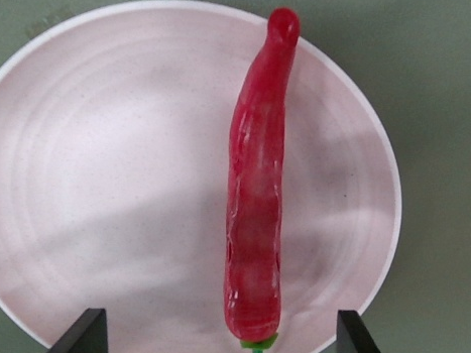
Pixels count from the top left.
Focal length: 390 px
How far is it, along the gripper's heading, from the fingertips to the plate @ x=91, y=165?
About 2.9 cm.
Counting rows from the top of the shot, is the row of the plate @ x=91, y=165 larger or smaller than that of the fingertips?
Smaller.
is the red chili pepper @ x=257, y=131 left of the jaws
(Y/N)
N.
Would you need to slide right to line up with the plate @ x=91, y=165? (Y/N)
N.
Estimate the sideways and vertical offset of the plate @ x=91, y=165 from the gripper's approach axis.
Left: 6.5 cm / up: 6.2 cm.
